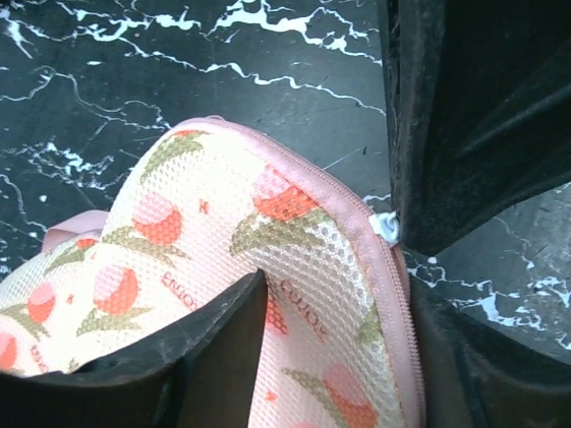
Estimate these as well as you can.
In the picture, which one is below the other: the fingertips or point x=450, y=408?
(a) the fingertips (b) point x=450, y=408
b
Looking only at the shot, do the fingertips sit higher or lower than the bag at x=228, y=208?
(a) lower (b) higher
a
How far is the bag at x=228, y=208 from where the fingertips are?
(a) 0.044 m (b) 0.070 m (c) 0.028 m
a
